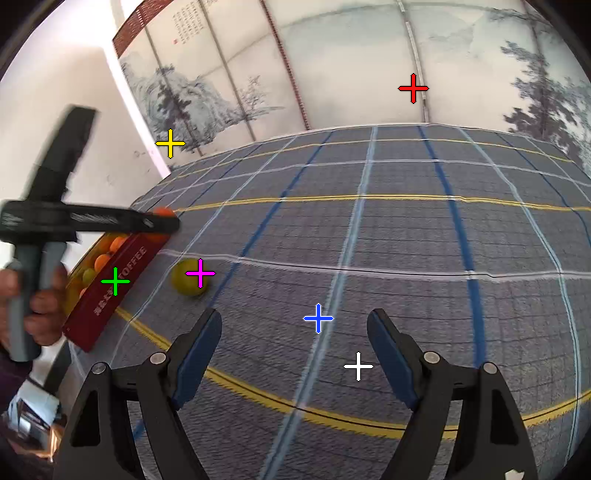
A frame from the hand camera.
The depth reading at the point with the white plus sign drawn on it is 118 mm.
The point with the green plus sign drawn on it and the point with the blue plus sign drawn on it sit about 267 mm from each other.
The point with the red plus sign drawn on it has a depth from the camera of 572 mm.
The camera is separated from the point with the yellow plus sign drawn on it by 1456 mm.
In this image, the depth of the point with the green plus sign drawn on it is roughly 232 mm.
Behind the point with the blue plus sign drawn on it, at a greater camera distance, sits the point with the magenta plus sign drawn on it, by 44 mm.
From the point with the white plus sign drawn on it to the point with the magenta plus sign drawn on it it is 152 mm.
